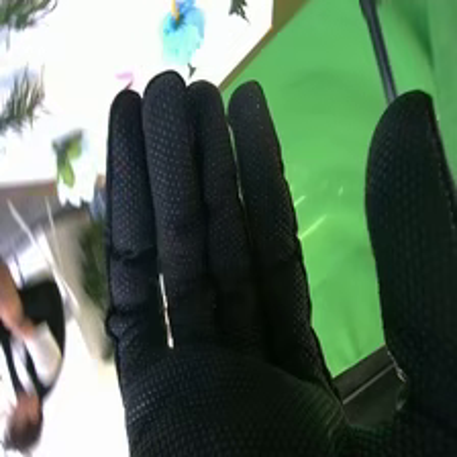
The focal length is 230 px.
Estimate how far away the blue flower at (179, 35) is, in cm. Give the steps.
True size ≈ 3.6 cm
Opposite edges: (164, 35), (202, 35)
Size in the image = 202 - 164 = 38 px
Distance = focal length · true size / size in the image = 230 · 3.6 / 38 = 21.8 cm
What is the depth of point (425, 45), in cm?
110.8
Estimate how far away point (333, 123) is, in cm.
129.5
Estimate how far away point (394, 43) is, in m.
1.137
